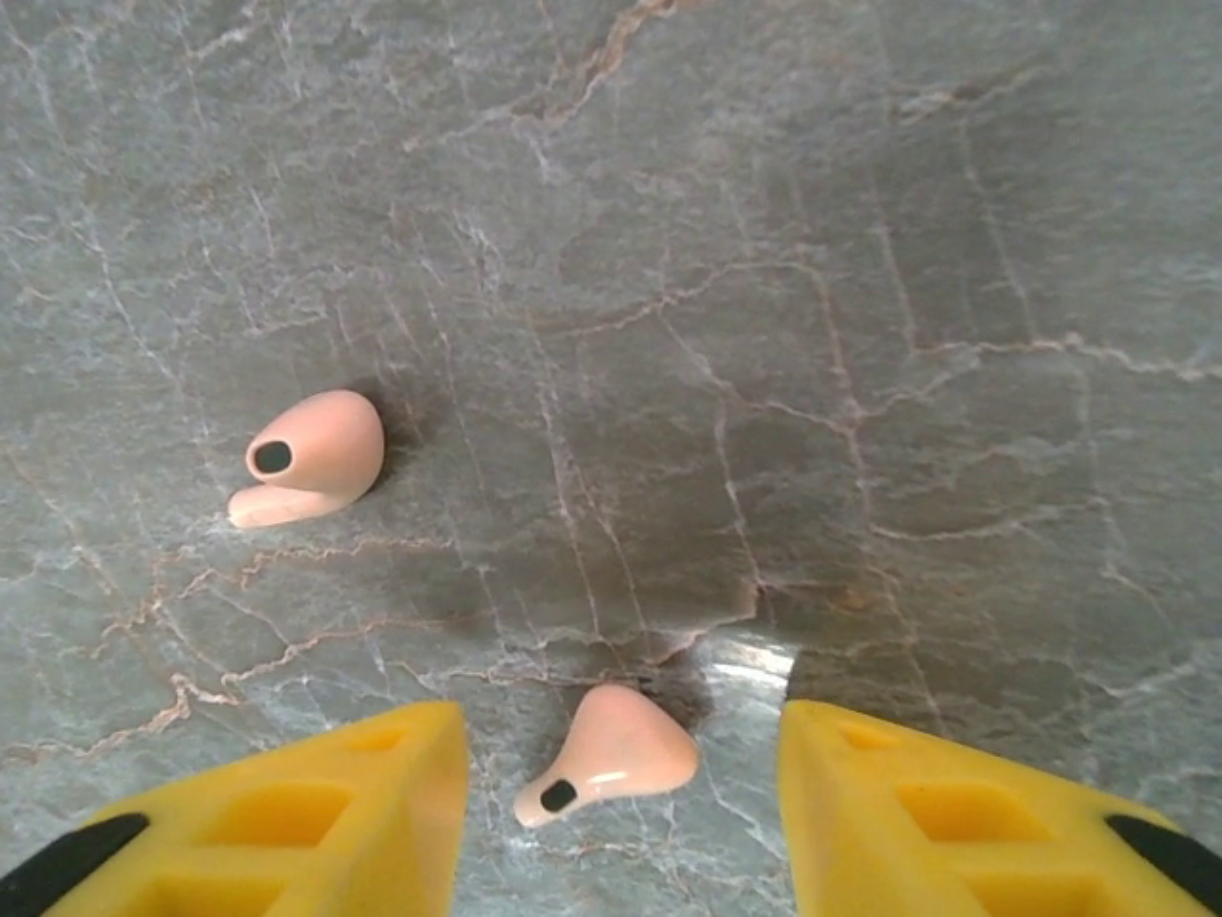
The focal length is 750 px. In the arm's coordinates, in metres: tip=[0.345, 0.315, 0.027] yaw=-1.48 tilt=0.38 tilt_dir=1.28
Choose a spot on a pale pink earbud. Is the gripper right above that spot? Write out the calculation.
Pale pink earbud: at (316, 459)
Spot straight below the gripper: (621, 733)
Offset right in the picture ≈ -0.036 m
Offset up in the picture ≈ 0.034 m
Picture right, in the arm's axes = (cos(yaw), sin(yaw)) = (cos(-1.48), sin(-1.48)) = (0.091, -0.996)
Picture up, in the arm's axes = (-sin(yaw), cos(yaw)) = (0.996, 0.091)
Move = offset right · picture right + offset up · picture up = -0.036 · (0.091, -0.996) + 0.034 · (0.996, 0.091) = (0.031, 0.039) m
Target = tip + move = (0.345, 0.315) + (0.031, 0.039) = (0.376, 0.354) m
Length of the move = √(0.031² + 0.039²) = 0.050 m
Lined up (within 0.02 m)? 0.050 ≥ 0.02, so no
